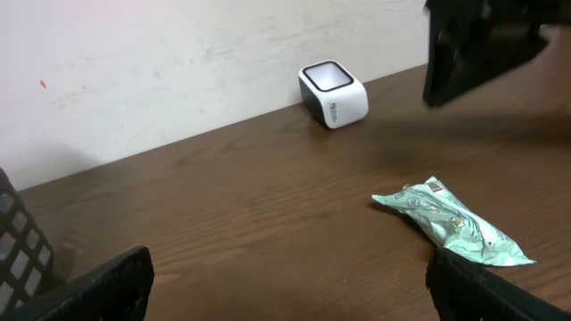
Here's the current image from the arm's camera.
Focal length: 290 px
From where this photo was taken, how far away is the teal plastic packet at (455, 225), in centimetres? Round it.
~27 centimetres.
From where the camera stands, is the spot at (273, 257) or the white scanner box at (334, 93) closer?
The spot at (273, 257).
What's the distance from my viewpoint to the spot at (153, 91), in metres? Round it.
~0.52 metres.
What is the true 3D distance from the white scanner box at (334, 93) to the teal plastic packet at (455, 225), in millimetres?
~282 millimetres.
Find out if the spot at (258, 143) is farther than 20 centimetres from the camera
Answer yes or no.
Yes.
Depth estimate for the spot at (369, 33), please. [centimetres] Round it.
~61 centimetres.
